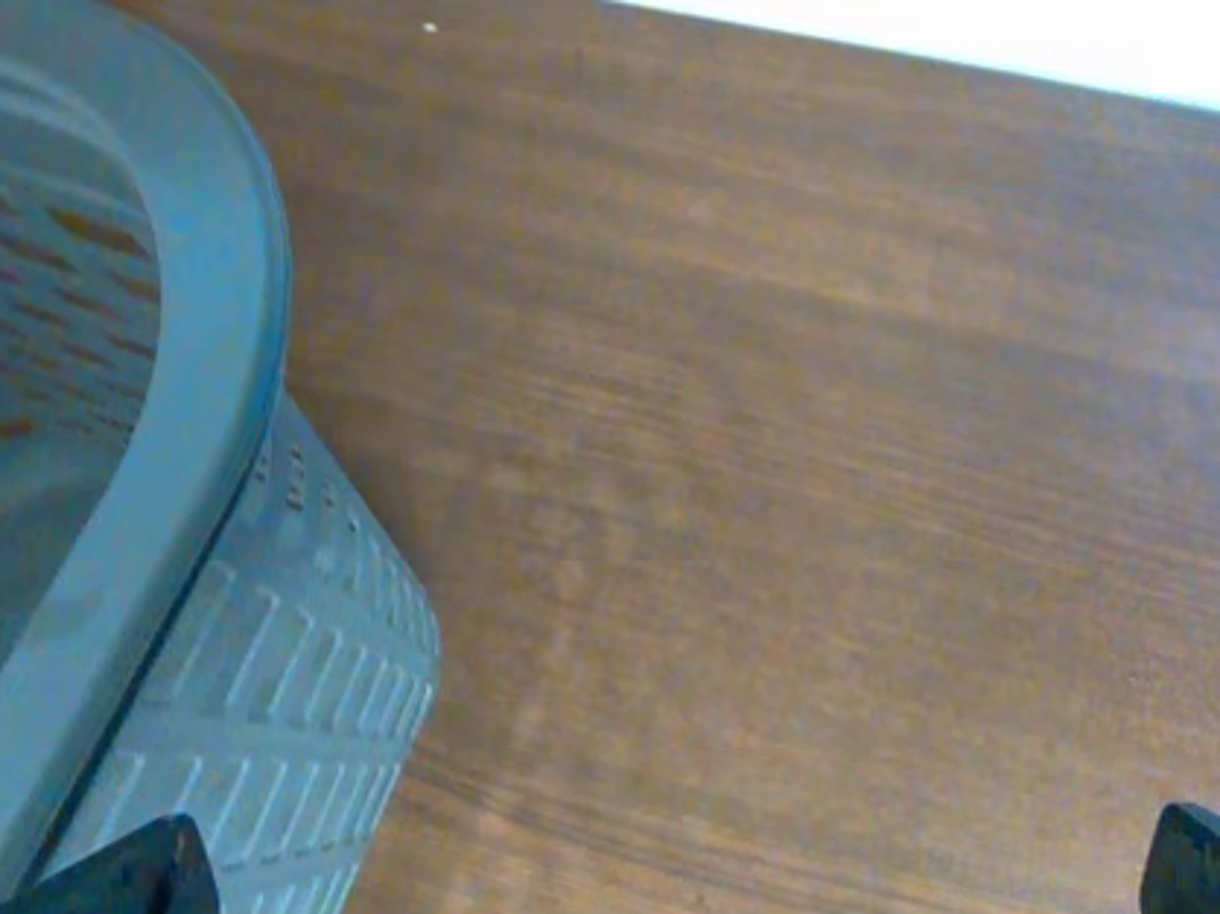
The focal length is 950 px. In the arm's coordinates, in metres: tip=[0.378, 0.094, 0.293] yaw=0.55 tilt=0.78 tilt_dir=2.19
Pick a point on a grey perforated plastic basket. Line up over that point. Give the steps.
Grey perforated plastic basket: at (89, 611)
Going straight down, the gripper lands at: (728, 848)
Error right in the picture ≈ -0.085 m
Error up in the picture ≈ 0.031 m
Picture right, in the arm's axes = (cos(yaw), sin(yaw)) = (cos(0.55), sin(0.55)) = (0.853, 0.523)
Picture up, in the arm's axes = (-sin(yaw), cos(yaw)) = (-0.523, 0.853)
Move = error right × picture right + error up × picture up = -0.085 × (0.853, 0.523) + 0.031 × (-0.523, 0.853) = (-0.089, -0.018) m
Goal = tip + move = (0.378, 0.094) + (-0.089, -0.018) = (0.289, 0.076) m
Distance to move = √((-0.089)² + (-0.018)²) = 0.091 m
Lined up before the move (within 0.02 m)? 0.091 ≥ 0.02, so no
